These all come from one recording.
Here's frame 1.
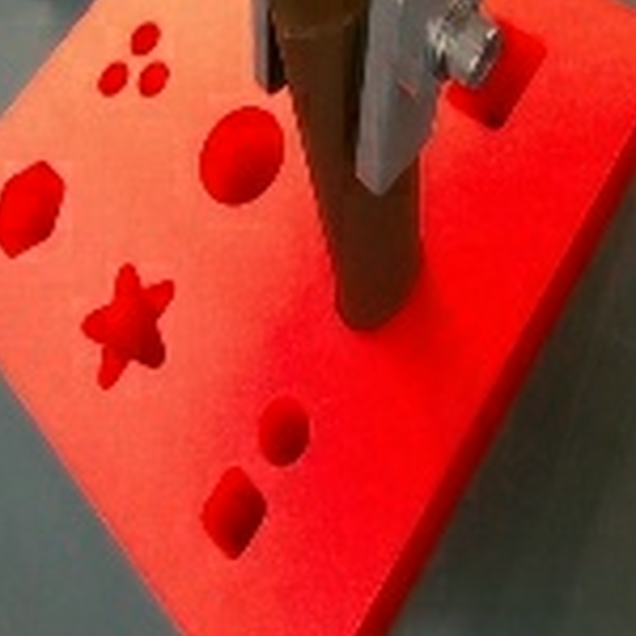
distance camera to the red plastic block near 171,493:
22.5 cm
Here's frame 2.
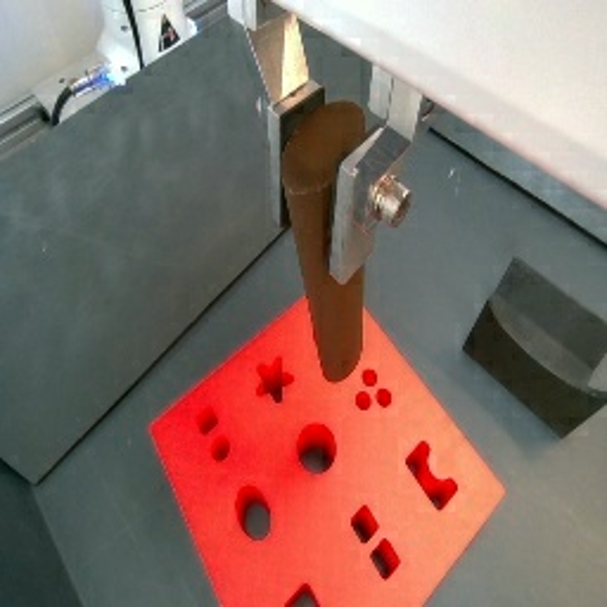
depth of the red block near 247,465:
33.2 cm
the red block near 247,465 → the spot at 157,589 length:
11.9 cm
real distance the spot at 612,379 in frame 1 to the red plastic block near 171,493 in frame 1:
16.6 cm
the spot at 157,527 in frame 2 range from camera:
35.7 cm
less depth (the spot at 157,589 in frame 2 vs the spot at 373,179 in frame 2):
The spot at 373,179 in frame 2
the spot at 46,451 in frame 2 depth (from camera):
37.4 cm
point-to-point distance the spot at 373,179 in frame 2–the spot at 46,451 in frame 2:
40.8 cm
